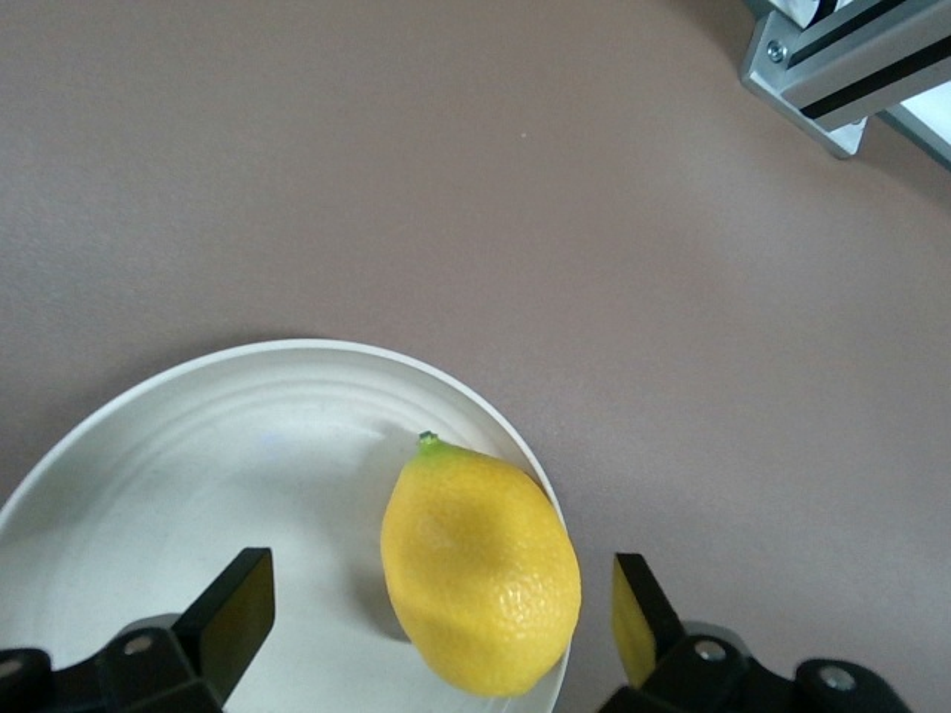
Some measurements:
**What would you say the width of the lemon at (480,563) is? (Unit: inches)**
2.7 in.

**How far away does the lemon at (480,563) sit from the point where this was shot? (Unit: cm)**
17.4 cm.

